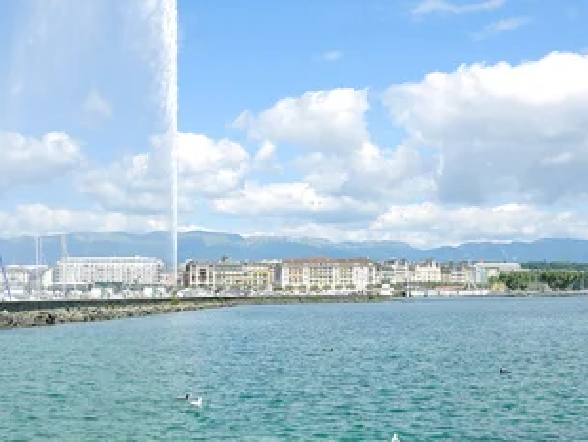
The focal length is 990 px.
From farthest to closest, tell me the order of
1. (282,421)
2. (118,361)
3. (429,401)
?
(118,361) > (429,401) > (282,421)

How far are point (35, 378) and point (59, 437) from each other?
20740 millimetres

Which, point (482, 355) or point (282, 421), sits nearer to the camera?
point (282, 421)

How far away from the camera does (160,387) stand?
46.3 meters

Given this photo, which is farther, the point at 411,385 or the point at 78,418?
the point at 411,385

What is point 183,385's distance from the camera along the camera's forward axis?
154ft

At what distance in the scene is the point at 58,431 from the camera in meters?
32.4

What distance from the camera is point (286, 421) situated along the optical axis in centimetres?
3450

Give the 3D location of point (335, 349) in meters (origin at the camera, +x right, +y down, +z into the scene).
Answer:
(3.02, 9.49, 74.86)

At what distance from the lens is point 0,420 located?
35214 mm

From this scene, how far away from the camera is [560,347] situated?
250 feet

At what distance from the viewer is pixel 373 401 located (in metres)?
40.5

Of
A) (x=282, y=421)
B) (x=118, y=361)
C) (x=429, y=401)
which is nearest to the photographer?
(x=282, y=421)

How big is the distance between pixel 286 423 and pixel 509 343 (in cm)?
5080

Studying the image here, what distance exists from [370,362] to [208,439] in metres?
30.9

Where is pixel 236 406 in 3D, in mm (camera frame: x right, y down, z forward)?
(-2247, 7186, 38970)

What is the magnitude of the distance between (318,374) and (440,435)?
21.4m

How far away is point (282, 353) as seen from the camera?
7087 cm

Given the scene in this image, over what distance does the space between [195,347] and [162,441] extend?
154 feet

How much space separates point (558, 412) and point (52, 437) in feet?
59.9

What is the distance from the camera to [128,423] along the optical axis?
34.3m

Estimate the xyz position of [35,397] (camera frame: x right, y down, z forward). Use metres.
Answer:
(-11.05, 7.52, 42.13)
